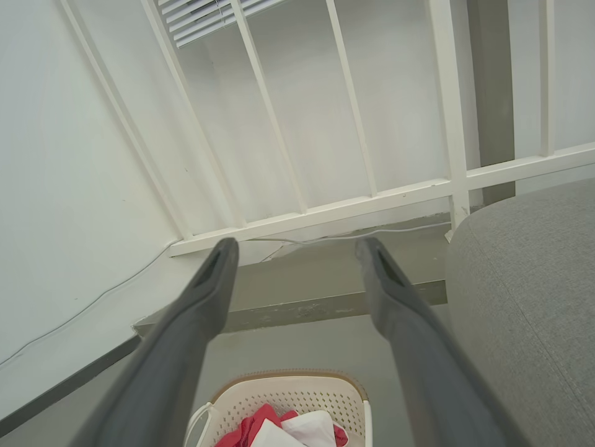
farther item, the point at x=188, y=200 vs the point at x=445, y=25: The point at x=188, y=200.
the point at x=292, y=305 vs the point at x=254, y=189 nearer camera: The point at x=292, y=305.
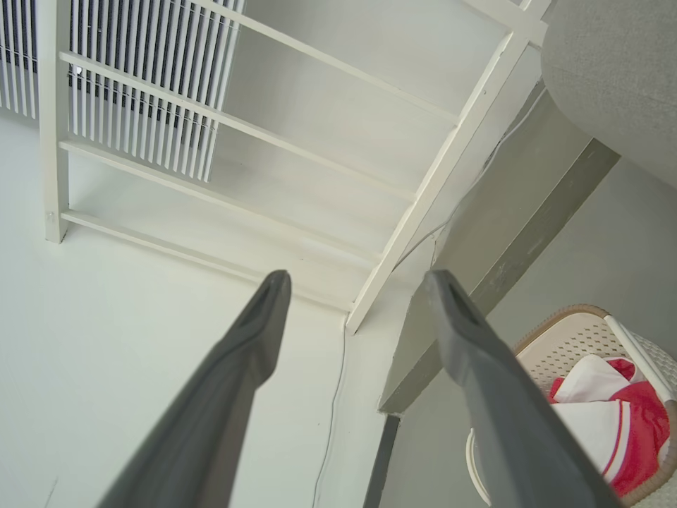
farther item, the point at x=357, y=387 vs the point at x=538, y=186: The point at x=357, y=387.
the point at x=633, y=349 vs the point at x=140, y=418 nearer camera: The point at x=633, y=349.
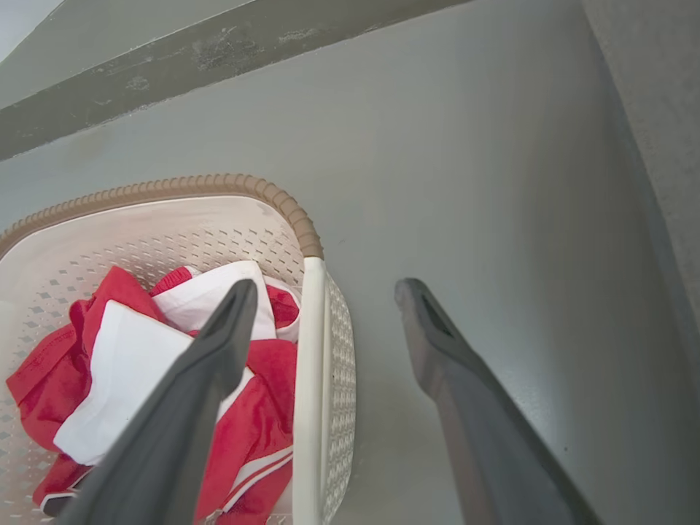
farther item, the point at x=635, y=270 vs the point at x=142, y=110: The point at x=142, y=110.
